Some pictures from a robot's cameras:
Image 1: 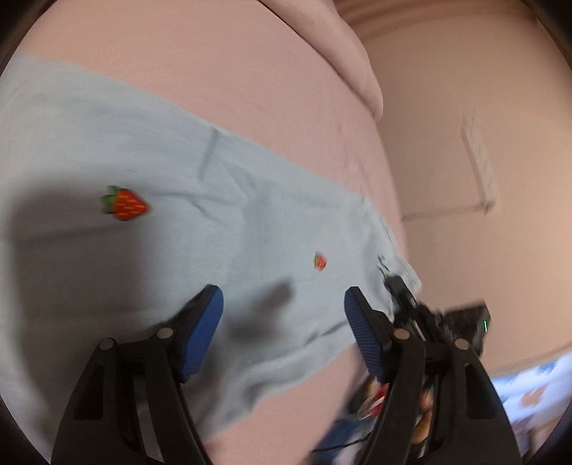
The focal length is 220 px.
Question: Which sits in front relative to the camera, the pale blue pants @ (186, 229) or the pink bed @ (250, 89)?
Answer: The pale blue pants.

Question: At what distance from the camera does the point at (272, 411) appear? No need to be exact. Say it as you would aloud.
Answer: Thirteen centimetres.

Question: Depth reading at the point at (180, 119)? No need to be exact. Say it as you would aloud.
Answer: Twelve centimetres.

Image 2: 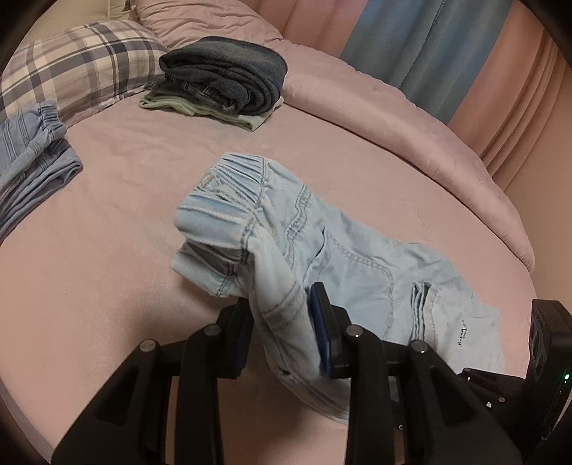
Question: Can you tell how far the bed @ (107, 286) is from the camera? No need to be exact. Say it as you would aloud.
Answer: Eleven centimetres.

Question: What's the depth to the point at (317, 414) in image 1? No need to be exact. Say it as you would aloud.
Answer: Eighteen centimetres.

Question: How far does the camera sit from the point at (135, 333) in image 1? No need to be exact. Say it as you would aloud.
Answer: Eight centimetres.

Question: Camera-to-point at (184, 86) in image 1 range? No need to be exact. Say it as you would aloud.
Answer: Thirteen centimetres.

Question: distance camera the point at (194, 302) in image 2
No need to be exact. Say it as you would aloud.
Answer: Fourteen centimetres.

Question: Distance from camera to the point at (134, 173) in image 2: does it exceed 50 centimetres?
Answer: No.

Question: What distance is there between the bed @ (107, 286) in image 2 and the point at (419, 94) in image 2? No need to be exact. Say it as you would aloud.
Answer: One hundred forty-two centimetres.

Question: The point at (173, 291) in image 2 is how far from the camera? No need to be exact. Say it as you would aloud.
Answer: Thirteen centimetres.

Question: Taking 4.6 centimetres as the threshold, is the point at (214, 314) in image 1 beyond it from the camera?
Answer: Yes.

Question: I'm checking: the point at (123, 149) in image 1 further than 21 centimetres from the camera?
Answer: No.

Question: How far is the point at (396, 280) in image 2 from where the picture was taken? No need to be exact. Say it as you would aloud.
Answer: Twenty centimetres.

